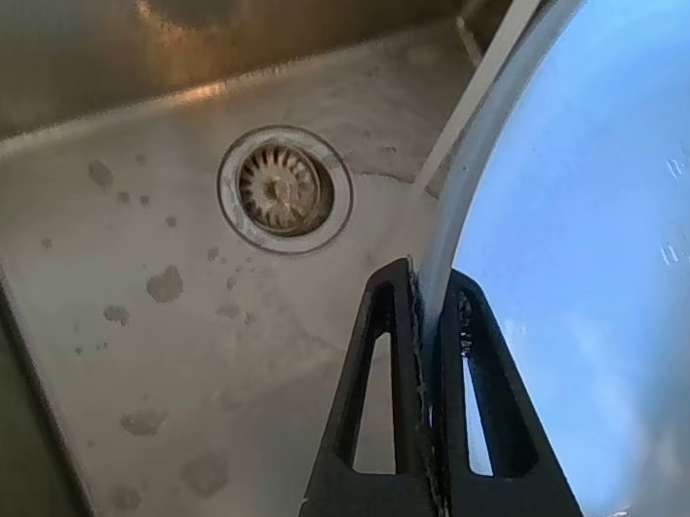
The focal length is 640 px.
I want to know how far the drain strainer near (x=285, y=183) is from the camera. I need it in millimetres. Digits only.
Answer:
571
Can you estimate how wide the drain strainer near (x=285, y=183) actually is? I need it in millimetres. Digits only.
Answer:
118
